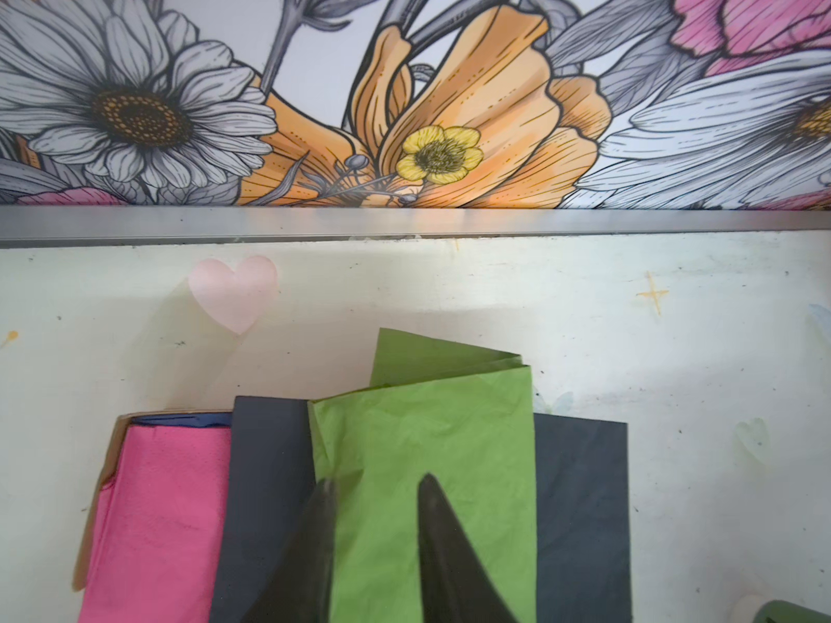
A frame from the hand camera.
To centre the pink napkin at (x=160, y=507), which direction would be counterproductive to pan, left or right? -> Right
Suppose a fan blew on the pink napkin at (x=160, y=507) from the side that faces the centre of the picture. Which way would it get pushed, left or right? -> Left
